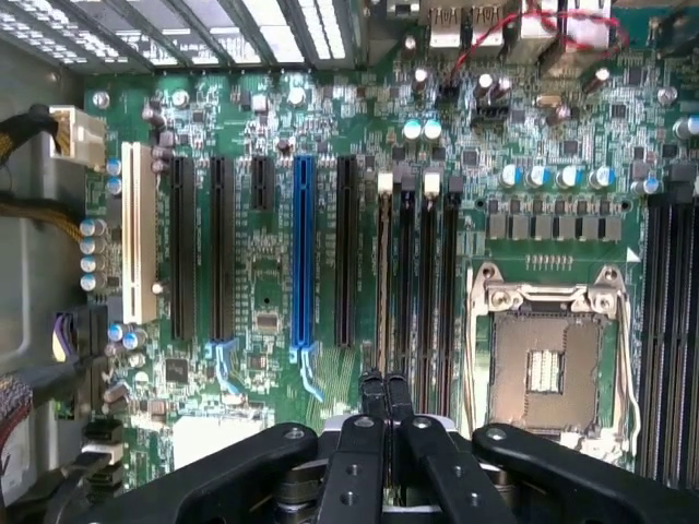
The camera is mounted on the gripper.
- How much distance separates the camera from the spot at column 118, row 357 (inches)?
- approx. 8.8 in
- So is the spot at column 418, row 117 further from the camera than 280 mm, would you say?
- no
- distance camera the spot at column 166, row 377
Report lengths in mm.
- approx. 221 mm
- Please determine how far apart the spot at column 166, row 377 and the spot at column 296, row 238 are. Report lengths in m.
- approx. 0.100 m
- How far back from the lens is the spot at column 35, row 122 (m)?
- approx. 0.164 m
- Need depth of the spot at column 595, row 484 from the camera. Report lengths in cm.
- approx. 8.2 cm
